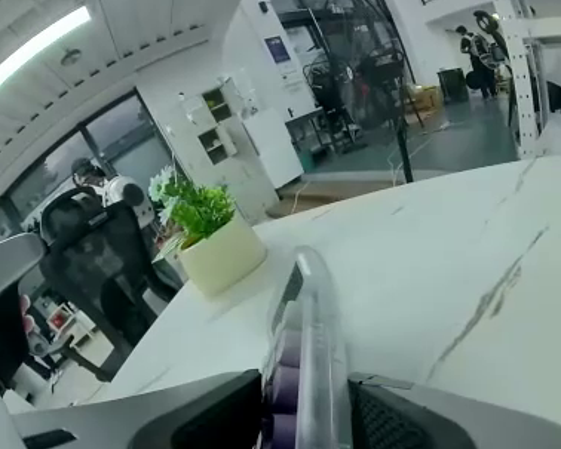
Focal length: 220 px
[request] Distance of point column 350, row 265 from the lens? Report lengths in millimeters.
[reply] approximately 240 mm
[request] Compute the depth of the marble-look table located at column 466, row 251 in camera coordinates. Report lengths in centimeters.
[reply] approximately 17.4 cm
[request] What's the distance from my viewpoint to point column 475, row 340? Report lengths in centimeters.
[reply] approximately 10.5 cm
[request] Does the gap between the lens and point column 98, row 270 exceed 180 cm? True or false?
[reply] false
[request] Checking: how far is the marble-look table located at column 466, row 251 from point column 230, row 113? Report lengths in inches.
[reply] approximately 125.6 in
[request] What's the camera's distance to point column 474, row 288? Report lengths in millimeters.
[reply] approximately 138 mm
